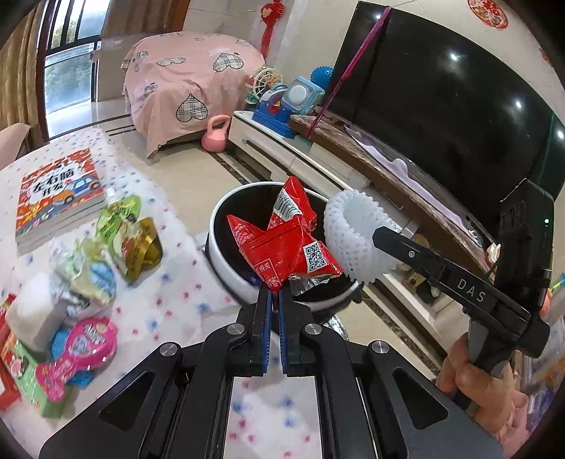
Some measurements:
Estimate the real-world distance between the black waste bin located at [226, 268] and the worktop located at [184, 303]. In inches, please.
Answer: 2.2 inches
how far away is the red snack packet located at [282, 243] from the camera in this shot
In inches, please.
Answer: 4.7 inches
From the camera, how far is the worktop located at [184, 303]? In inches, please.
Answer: 7.6 inches
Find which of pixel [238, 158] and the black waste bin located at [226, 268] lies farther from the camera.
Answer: pixel [238, 158]
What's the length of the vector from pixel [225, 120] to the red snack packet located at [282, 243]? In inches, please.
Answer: 55.7 inches
